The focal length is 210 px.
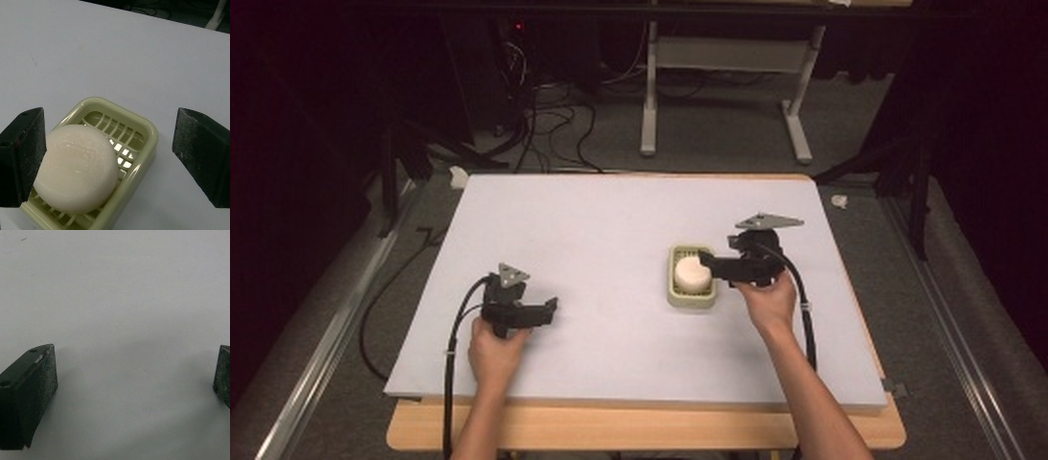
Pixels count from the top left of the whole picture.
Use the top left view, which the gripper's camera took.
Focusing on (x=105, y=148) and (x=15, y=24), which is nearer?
(x=105, y=148)

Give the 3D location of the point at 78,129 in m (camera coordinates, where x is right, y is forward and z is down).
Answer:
(-0.029, 0.163, 0.012)

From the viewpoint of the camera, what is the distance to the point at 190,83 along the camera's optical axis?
0.262 metres

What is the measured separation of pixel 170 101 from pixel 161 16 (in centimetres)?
150.1

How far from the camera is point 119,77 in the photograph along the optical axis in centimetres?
27.1

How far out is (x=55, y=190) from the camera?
13.7 centimetres

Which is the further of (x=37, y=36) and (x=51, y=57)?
(x=37, y=36)

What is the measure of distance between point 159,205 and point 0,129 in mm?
184

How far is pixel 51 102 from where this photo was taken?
0.249m

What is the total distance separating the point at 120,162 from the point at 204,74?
0.538ft

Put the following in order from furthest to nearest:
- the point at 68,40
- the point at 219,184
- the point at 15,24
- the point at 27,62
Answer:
the point at 15,24, the point at 68,40, the point at 27,62, the point at 219,184

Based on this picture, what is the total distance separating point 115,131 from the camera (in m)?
0.204

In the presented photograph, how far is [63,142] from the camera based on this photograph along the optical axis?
156 mm

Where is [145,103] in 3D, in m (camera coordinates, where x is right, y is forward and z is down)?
(0.034, 0.244, -0.013)

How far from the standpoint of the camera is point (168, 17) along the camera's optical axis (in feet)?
5.028

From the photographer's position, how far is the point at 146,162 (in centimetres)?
17.6

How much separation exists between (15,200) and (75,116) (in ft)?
0.442
